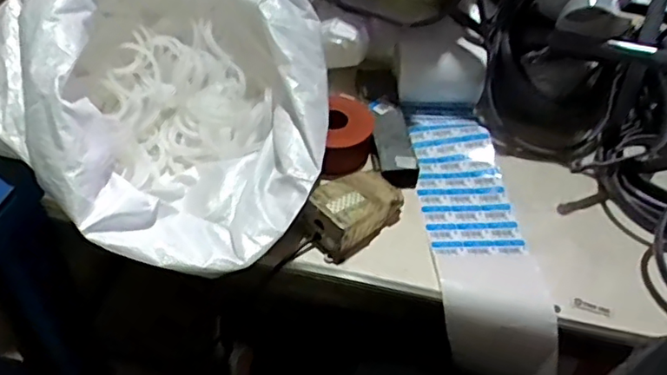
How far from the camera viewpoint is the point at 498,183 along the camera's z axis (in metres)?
0.70

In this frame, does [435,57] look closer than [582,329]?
No

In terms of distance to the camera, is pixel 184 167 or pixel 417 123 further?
pixel 417 123

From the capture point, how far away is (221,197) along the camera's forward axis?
2.045 feet

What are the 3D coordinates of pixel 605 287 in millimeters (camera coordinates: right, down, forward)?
(282, 104, 614)

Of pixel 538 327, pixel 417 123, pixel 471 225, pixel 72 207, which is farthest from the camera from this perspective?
pixel 417 123

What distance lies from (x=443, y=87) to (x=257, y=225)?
345 millimetres

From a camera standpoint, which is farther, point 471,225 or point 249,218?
point 471,225

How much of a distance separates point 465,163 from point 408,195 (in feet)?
0.31

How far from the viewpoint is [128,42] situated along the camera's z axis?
66.8 cm

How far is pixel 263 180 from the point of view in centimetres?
63.2

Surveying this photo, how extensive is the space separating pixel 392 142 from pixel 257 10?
0.712ft

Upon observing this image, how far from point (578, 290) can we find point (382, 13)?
0.44 m

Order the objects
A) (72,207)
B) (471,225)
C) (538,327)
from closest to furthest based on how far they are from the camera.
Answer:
(72,207) < (538,327) < (471,225)

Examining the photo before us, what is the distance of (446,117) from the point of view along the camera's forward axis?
0.78 metres

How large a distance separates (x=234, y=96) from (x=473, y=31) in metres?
0.34

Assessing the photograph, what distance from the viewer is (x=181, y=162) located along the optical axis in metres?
0.69

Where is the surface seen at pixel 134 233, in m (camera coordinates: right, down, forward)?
(-0.186, 0.043, 0.552)

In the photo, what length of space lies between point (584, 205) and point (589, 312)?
5.97 inches

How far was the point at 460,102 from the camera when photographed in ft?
2.61

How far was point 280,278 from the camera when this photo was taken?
0.64 metres

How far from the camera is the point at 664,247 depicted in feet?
2.15

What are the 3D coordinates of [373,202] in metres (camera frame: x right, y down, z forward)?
(0.043, 0.016, 0.633)
